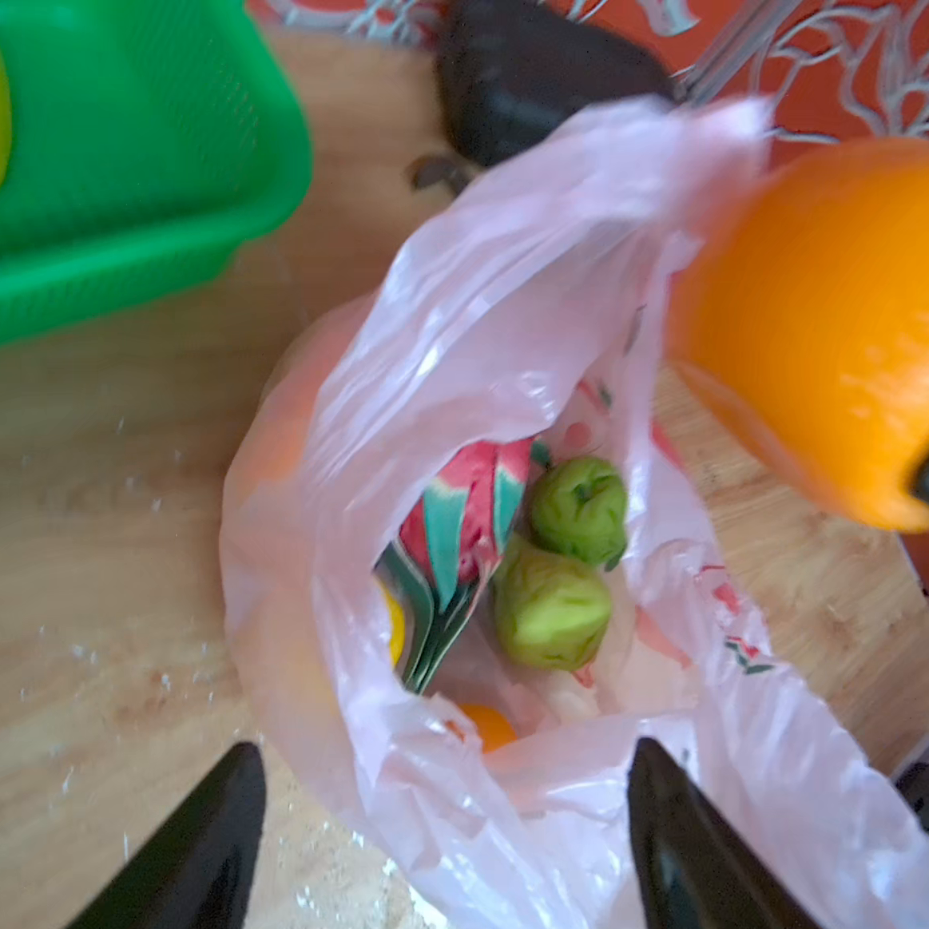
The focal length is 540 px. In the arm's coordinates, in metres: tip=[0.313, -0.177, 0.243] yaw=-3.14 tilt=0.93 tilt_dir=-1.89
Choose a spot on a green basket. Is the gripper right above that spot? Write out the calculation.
Green basket: pixel (161, 164)
Spot straight below the gripper: (271, 729)
Gap right in the image ≈ -0.107 m
Gap up in the image ≈ 0.313 m
Image right, in the arm's axes = (cos(yaw), sin(yaw)) = (cos(-3.14), sin(-3.14)) = (-1.000, -0.002)
Image up, in the arm's axes = (-sin(yaw), cos(yaw)) = (0.002, -1.000)
Move = gap right * image right + gap up * image up = -0.107 * (-1.000, -0.002) + 0.313 * (0.002, -1.000) = (0.108, -0.313) m
Target = tip + move = (0.313, -0.177) + (0.108, -0.313) = (0.421, -0.490) m
Length of the move = sqrt(0.108^2 + (-0.313)^2) = 0.331 m
Lined up (within 0.02 m)? 0.331 >= 0.02, so no
